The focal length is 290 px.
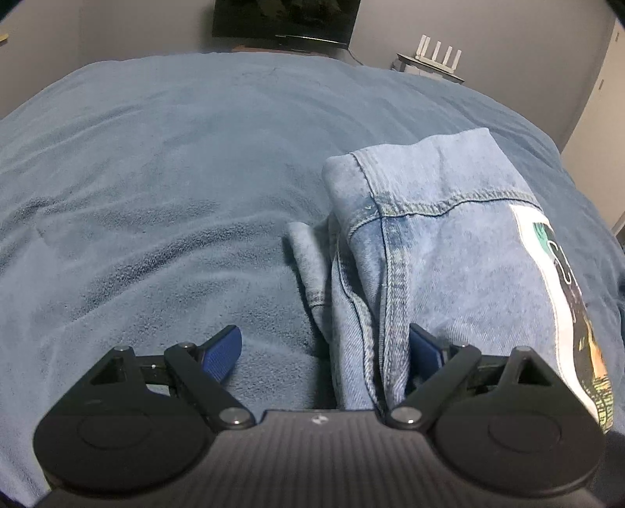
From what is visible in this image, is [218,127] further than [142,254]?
Yes

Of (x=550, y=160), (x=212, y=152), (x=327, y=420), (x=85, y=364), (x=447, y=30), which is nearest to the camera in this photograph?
(x=327, y=420)

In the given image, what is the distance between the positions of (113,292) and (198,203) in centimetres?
12.9

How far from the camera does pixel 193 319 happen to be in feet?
0.71

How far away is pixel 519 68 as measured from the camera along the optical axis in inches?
57.90

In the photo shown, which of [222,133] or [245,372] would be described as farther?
[222,133]

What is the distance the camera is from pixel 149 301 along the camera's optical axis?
8.53 inches

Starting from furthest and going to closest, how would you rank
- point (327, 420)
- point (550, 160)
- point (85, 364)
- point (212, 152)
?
point (550, 160) → point (212, 152) → point (85, 364) → point (327, 420)

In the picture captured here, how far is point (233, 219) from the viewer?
0.916ft

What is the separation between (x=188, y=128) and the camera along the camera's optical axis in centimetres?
40.1

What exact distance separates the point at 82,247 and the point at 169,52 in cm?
203.7

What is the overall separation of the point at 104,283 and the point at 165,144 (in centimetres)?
24.1

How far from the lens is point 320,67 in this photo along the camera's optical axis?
0.75 metres

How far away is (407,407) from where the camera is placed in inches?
2.64

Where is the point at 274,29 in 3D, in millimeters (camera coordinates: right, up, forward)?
(-254, 1406, 1343)

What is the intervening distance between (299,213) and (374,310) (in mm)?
182

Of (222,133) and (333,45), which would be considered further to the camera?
(333,45)

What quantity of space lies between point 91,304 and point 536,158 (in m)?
1.01

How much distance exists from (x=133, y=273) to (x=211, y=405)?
8.31 inches

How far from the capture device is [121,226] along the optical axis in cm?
25.4

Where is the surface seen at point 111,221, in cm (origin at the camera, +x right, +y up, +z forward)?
(-21.8, 4.5, 25.5)

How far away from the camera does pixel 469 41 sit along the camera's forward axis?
4.565 ft

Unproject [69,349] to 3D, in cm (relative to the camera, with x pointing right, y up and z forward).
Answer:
(-19.5, -6.8, 16.4)
